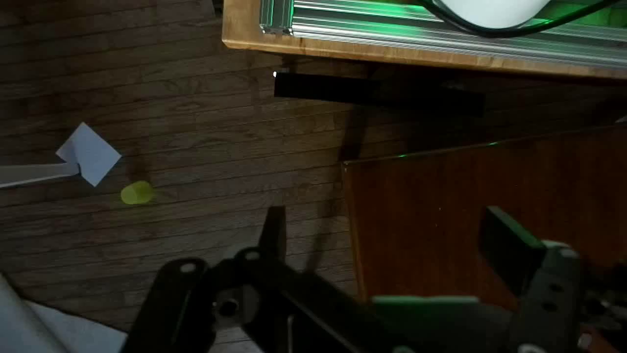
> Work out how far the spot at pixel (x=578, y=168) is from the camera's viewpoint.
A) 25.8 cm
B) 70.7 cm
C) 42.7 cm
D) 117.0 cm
C)
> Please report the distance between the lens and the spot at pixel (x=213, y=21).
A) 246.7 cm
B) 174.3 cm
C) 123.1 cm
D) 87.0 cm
C)
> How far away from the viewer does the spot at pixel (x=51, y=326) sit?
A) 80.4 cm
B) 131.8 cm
B)
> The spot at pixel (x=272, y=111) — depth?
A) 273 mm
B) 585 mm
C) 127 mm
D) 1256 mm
D)
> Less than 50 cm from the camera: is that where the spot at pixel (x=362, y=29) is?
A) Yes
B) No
A)
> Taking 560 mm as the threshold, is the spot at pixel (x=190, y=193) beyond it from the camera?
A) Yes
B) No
A)
